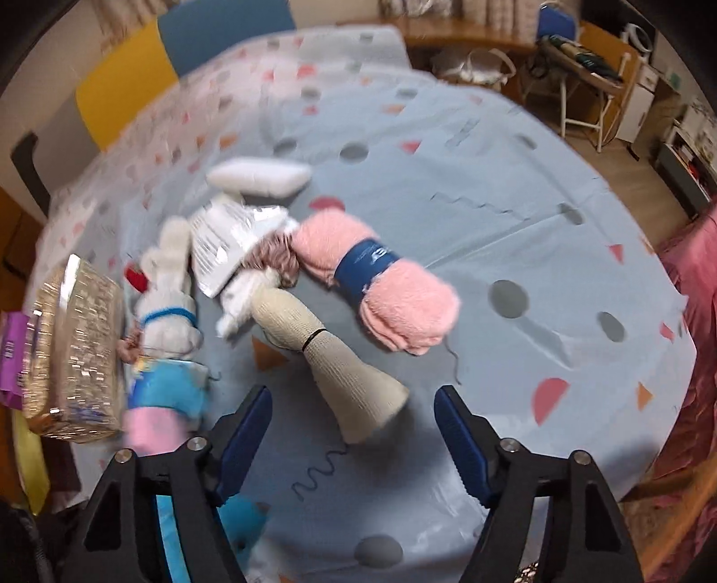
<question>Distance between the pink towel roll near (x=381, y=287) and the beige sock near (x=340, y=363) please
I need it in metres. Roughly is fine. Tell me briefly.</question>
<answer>0.05 metres or so.</answer>
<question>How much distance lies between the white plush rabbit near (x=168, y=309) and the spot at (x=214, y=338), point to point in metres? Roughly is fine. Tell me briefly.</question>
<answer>Just about 0.05 metres.</answer>
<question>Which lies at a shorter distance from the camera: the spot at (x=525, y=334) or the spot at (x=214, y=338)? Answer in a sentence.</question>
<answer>It's the spot at (x=525, y=334).</answer>
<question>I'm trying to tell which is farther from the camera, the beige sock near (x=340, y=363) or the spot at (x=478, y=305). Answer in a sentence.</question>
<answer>The spot at (x=478, y=305), it's more distant.</answer>
